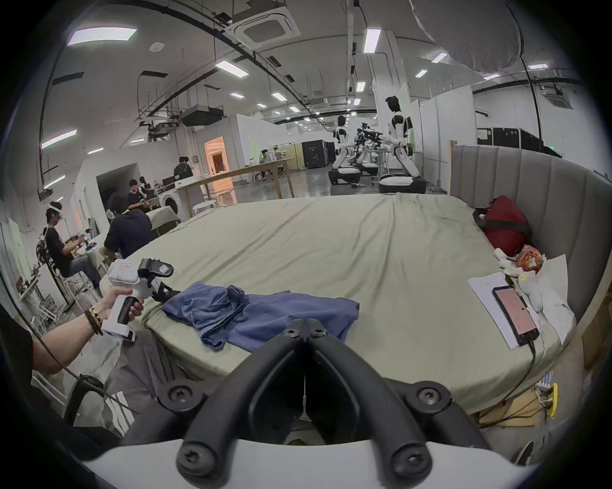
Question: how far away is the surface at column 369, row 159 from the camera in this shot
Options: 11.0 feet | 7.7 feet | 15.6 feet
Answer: 15.6 feet

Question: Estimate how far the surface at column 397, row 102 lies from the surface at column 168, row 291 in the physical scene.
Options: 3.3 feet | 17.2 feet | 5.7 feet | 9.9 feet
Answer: 9.9 feet

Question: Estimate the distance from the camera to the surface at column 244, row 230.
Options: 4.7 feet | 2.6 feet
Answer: 2.6 feet

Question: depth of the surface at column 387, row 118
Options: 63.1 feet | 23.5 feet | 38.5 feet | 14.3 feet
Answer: 14.3 feet

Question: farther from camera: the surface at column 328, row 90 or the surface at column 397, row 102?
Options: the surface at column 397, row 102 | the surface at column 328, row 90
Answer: the surface at column 328, row 90

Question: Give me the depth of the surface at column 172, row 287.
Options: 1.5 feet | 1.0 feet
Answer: 1.5 feet

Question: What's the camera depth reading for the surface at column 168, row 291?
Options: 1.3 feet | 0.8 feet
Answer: 1.3 feet

